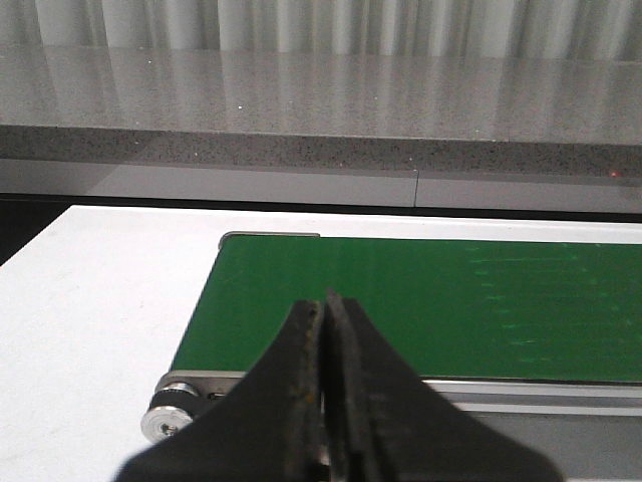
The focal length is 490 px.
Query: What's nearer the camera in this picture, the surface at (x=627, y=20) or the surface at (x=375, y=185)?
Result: The nearer one is the surface at (x=375, y=185).
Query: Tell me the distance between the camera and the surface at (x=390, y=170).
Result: Estimated at 56.7 centimeters.
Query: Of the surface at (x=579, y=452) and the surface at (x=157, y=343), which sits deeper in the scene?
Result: It's the surface at (x=157, y=343).
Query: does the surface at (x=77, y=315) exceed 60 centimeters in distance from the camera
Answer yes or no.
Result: no
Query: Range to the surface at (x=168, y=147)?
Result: About 57.1 centimeters.
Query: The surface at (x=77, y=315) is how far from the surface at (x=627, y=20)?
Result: They're about 117.0 centimeters apart.
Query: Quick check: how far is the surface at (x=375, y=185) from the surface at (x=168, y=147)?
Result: 24.6 centimeters or so.
